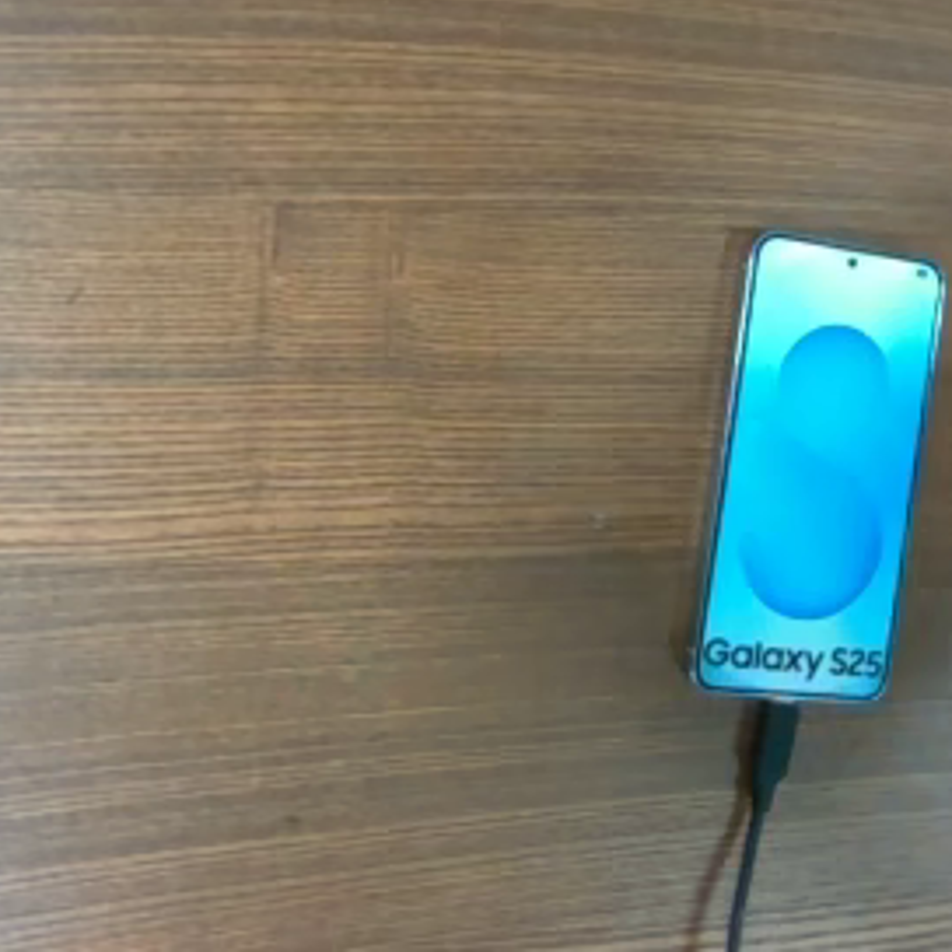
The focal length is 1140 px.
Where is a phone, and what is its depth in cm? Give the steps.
Pixel: (806, 537)
Endpoints: (784, 697), (850, 251)
Size in the image = √((850 − 784)² + (697 − 251)²) = 451 px
Physical size ≈ 14.5 cm
Depth = focal length × physical size ÷ size in the image = 1140 × 14.5 ÷ 451 = 36.7 cm
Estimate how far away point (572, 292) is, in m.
0.349
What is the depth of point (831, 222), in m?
0.372
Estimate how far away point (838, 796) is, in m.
0.378
